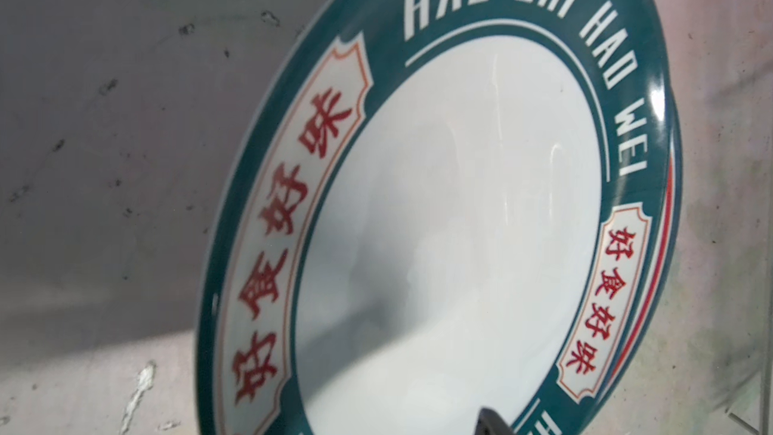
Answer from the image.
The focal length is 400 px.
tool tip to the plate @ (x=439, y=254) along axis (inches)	1.9
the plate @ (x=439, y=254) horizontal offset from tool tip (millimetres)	right by 29
